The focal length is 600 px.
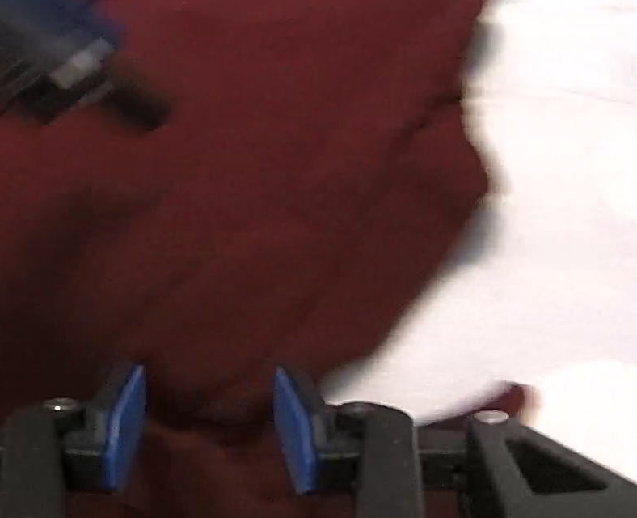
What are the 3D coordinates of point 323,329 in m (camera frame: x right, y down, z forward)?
(0.002, 0.028, 0.243)

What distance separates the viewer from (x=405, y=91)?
317 mm

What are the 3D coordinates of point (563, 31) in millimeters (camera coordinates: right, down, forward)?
(176, -153, 377)

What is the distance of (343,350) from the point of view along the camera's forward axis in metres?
0.238

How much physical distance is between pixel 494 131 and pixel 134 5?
26.3 cm

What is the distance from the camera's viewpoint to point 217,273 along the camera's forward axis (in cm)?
26.0

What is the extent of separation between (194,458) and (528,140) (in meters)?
0.236

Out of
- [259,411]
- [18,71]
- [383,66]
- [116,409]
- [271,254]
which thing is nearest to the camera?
[116,409]

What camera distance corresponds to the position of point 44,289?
0.261 m

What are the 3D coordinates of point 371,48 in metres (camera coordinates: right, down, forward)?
(0.034, -0.124, 0.347)

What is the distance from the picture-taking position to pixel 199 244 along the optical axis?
0.271 metres

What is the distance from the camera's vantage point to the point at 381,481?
0.075 meters

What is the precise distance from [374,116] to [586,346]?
156mm

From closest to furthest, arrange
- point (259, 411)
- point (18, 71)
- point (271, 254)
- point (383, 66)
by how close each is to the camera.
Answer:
point (18, 71) < point (259, 411) < point (271, 254) < point (383, 66)

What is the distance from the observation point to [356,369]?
243 millimetres

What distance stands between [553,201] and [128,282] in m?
0.211

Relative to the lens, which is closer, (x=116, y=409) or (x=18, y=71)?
(x=116, y=409)

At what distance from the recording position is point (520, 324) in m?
0.253

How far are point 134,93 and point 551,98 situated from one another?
25.2 cm

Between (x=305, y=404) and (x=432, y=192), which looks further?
(x=432, y=192)

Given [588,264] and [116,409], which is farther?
[588,264]

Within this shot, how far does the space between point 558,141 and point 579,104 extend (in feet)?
0.131

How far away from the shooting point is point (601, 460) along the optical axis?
0.712 feet
